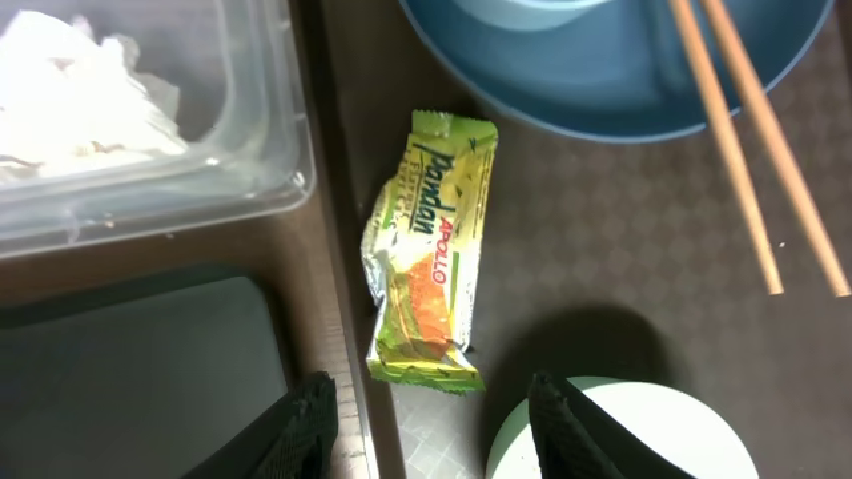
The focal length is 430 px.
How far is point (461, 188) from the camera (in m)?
0.205
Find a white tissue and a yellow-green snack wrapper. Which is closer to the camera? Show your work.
White tissue: at (84, 120), depth: about 17.4 cm
Yellow-green snack wrapper: at (421, 244), depth: about 21.2 cm
Compare the depths: 17.4 < 21.2
Answer: white tissue
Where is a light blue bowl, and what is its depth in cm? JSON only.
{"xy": [590, 77], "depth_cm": 22.0}
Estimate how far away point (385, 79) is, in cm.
21.4
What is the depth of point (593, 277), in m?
0.220
